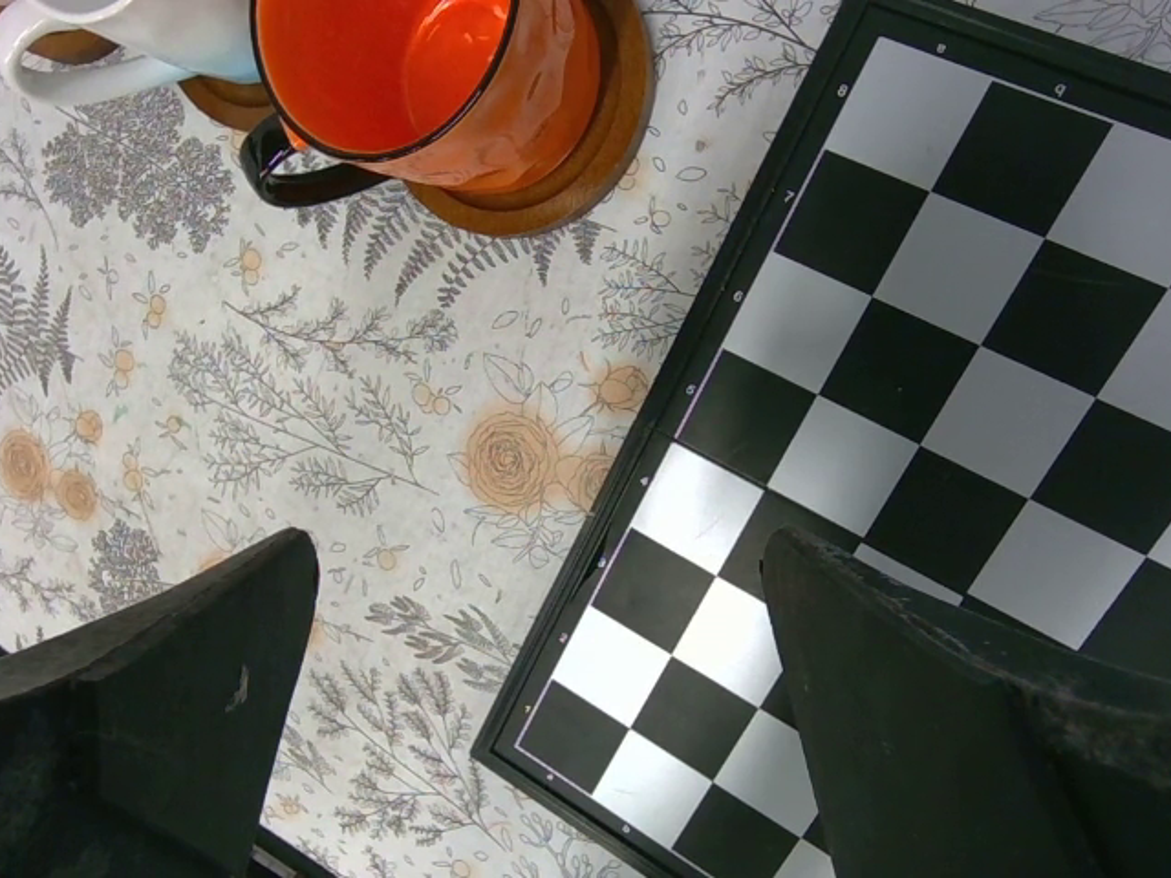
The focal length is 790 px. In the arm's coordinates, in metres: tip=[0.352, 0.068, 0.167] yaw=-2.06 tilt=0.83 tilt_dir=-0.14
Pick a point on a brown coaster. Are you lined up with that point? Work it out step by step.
Brown coaster: pixel (527, 211)
Where the gripper would land if lowered vertically: (684, 456)
Error right in the picture ≈ -0.062 m
Error up in the picture ≈ 0.091 m
Picture right, in the arm's axes = (cos(yaw), sin(yaw)) = (cos(-2.06), sin(-2.06)) = (-0.470, -0.883)
Picture up, in the arm's axes = (-sin(yaw), cos(yaw)) = (0.883, -0.470)
Move = error right × picture right + error up × picture up = -0.062 × (-0.470, -0.883) + 0.091 × (0.883, -0.470) = (0.109, 0.012) m
New position = tip + move = (0.352, 0.068) + (0.109, 0.012) = (0.461, 0.080) m
Length of the move = √(0.109² + 0.012²) = 0.110 m
Lined up (within 0.02 m)? 0.110 ≥ 0.02, so no
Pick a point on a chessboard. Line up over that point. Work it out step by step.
Chessboard: pixel (985, 383)
Where the gripper would land if lowered vertically: (684, 456)
Error right in the picture ≈ 0.095 m
Error up in the picture ≈ 0.027 m
Picture right, in the arm's axes = (cos(yaw), sin(yaw)) = (cos(-2.06), sin(-2.06)) = (-0.470, -0.883)
Picture up, in the arm's axes = (-sin(yaw), cos(yaw)) = (0.883, -0.470)
Move = error right × picture right + error up × picture up = 0.095 × (-0.470, -0.883) + 0.027 × (0.883, -0.470) = (-0.021, -0.097) m
New position = tip + move = (0.352, 0.068) + (-0.021, -0.097) = (0.331, -0.029) m
Length of the move = √((-0.021)² + (-0.097)²) = 0.099 m
Already lined up (within 0.02 m)? 0.099 ≥ 0.02, so no
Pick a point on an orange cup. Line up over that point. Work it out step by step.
Orange cup: pixel (436, 90)
Where the gripper would land if lowered vertically: (684, 456)
Error right in the picture ≈ -0.096 m
Error up in the picture ≈ 0.136 m
Picture right, in the arm's axes = (cos(yaw), sin(yaw)) = (cos(-2.06), sin(-2.06)) = (-0.470, -0.883)
Picture up, in the arm's axes = (-sin(yaw), cos(yaw)) = (0.883, -0.470)
Move = error right × picture right + error up × picture up = -0.096 × (-0.470, -0.883) + 0.136 × (0.883, -0.470) = (0.165, 0.021) m
New position = tip + move = (0.352, 0.068) + (0.165, 0.021) = (0.517, 0.089) m
Length of the move = √(0.165² + 0.021²) = 0.166 m
Already lined up (within 0.02 m)? 0.166 ≥ 0.02, so no
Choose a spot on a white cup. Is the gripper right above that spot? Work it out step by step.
White cup: pixel (189, 37)
Where the gripper would land if lowered vertically: (684, 456)
Error right in the picture ≈ -0.164 m
Error up in the picture ≈ 0.146 m
Picture right, in the arm's axes = (cos(yaw), sin(yaw)) = (cos(-2.06), sin(-2.06)) = (-0.470, -0.883)
Picture up, in the arm's axes = (-sin(yaw), cos(yaw)) = (0.883, -0.470)
Move = error right × picture right + error up × picture up = -0.164 × (-0.470, -0.883) + 0.146 × (0.883, -0.470) = (0.206, 0.076) m
New position = tip + move = (0.352, 0.068) + (0.206, 0.076) = (0.558, 0.144) m
Length of the move = √(0.206² + 0.076²) = 0.220 m
Lined up (within 0.02 m)? 0.220 ≥ 0.02, so no
